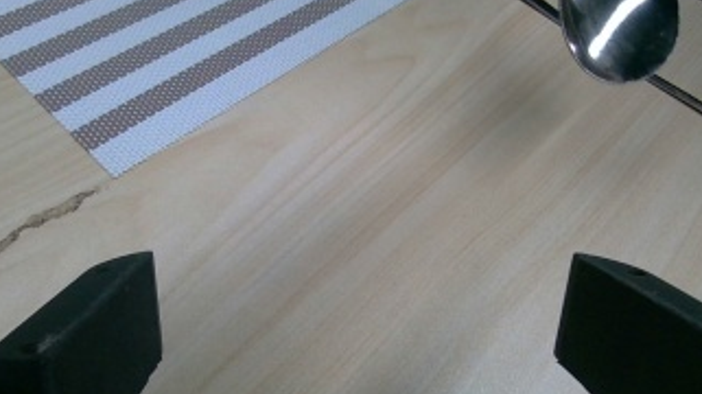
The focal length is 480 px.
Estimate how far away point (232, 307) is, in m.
0.143
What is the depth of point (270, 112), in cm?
18.2
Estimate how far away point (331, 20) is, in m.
0.213
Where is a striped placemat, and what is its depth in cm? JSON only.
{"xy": [138, 55], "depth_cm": 18.7}
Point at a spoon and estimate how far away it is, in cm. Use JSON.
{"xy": [622, 12], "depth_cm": 14.1}
